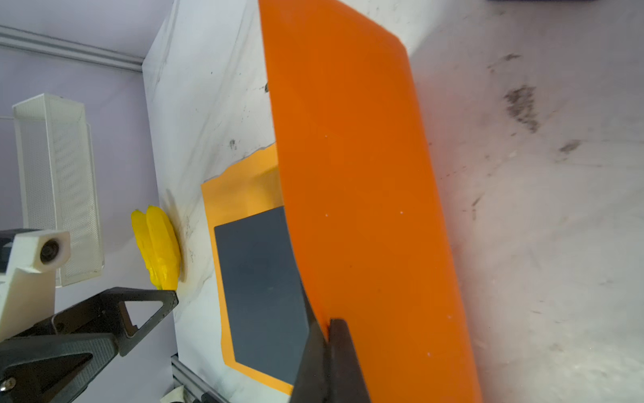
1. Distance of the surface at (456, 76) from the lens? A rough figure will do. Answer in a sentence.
From the viewpoint of this photo, the surface at (456, 76) is 18 cm away.
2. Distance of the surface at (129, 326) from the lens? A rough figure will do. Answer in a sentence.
From the viewpoint of this photo, the surface at (129, 326) is 30 cm away.
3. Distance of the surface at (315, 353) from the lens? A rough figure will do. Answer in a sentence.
From the viewpoint of this photo, the surface at (315, 353) is 8 cm away.
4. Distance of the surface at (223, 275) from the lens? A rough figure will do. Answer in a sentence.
From the viewpoint of this photo, the surface at (223, 275) is 29 cm away.
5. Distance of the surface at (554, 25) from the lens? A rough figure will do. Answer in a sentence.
From the viewpoint of this photo, the surface at (554, 25) is 14 cm away.
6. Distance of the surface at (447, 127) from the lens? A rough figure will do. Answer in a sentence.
From the viewpoint of this photo, the surface at (447, 127) is 19 cm away.
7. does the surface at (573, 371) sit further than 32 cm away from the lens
No
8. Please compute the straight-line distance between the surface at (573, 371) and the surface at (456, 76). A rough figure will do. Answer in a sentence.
The distance of the surface at (573, 371) from the surface at (456, 76) is about 18 cm.
